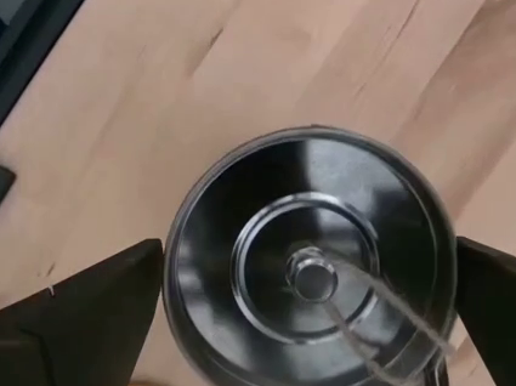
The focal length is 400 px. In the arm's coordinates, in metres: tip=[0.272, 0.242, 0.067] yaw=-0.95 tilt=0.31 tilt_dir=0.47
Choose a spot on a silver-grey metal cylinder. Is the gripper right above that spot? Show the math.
Silver-grey metal cylinder: at (307, 274)
Spot straight below the gripper: (306, 254)
Error right in the picture: about -0.002 m
Error up in the picture: about -0.002 m
Picture right, in the arm's axes = (cos(yaw), sin(yaw)) = (cos(-0.95), sin(-0.95)) = (0.582, -0.813)
Picture up, in the arm's axes = (-sin(yaw), cos(yaw)) = (0.813, 0.582)
Move = error right * picture right + error up * picture up = -0.002 * (0.582, -0.813) + (-0.002) * (0.813, 0.582) = (-0.003, 0.000) m
Target = tip + move = (0.272, 0.242) + (-0.003, 0.000) = (0.269, 0.242) m
Length of the move = sqrt((-0.003)^2 + 0.000^2) = 0.003 m
Lined up (within 0.02 m)? 0.003 < 0.02, so yes
